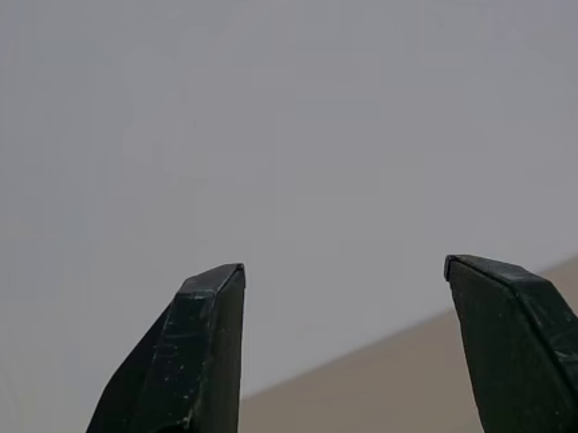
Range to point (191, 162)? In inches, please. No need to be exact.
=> It's 21 in away.
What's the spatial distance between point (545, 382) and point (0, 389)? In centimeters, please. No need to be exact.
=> Around 57 cm, point to point.
